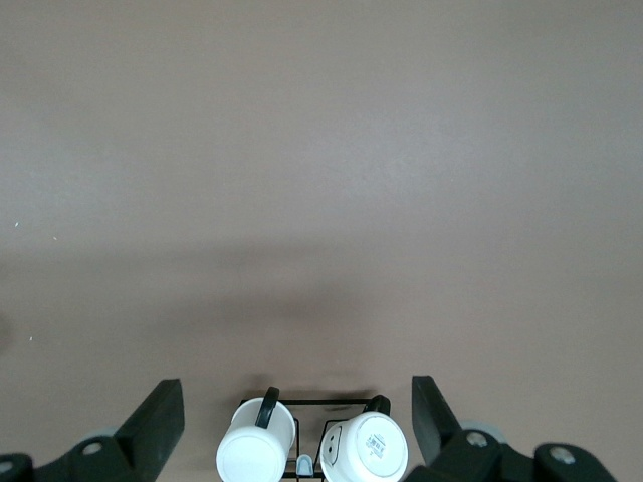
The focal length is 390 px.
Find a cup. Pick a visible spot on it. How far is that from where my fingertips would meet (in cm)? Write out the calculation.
Where the fingertips would meet: pixel (298, 384), depth: about 16.4 cm
Cup: pixel (253, 451), depth: about 47.1 cm
Ahead = object depth - fingertip depth = 47.1 - 16.4 = 30.7 cm
Right of the fingertips: about -7.5 cm
Down from the fingertips: about 19.5 cm
Distance = sqrt(ahead^2 + right^2 + down^2) = sqrt(30.7^2 + (-7.5)^2 + 19.5^2) = 37.1 cm
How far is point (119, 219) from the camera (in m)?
0.601
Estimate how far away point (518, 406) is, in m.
0.618
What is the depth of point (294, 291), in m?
0.606
